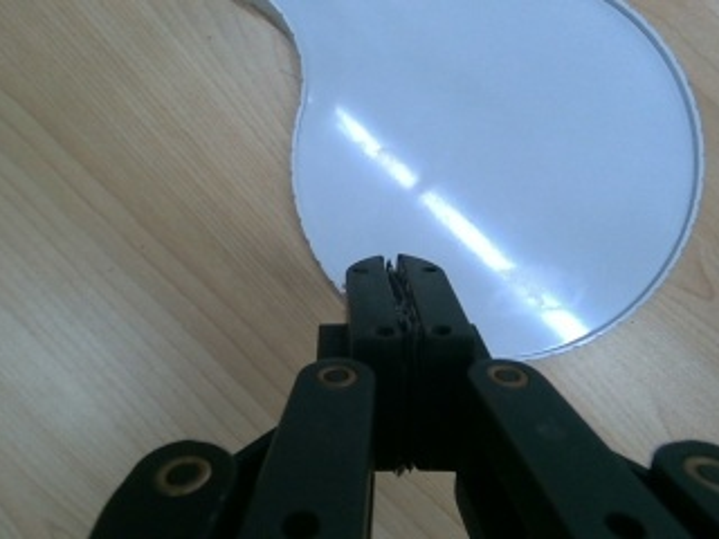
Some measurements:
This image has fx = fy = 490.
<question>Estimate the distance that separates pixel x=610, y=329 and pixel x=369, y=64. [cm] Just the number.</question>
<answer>15.0</answer>
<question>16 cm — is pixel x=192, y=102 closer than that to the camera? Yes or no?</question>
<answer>No</answer>
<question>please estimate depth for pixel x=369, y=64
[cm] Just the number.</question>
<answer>21.1</answer>
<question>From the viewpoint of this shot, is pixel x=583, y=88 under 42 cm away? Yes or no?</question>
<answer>Yes</answer>
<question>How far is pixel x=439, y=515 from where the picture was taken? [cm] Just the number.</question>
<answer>21.5</answer>
